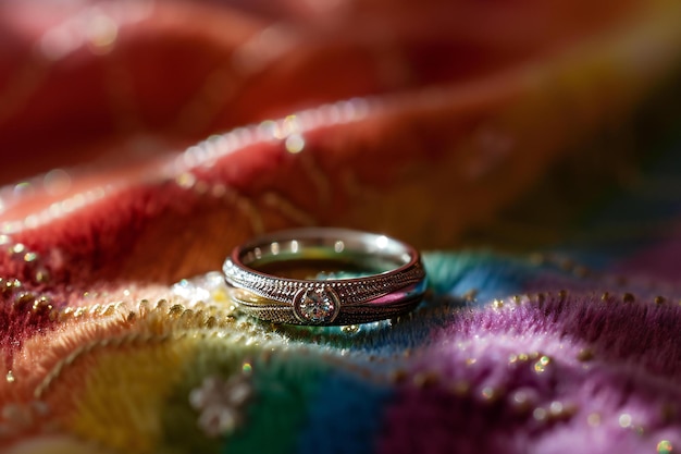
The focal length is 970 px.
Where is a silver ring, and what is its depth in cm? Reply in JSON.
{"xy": [325, 278], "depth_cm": 11.1}
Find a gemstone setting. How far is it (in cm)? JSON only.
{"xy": [316, 305], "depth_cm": 10.0}
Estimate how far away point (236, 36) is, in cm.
15.9
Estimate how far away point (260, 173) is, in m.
0.121
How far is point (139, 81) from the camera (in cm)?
15.3
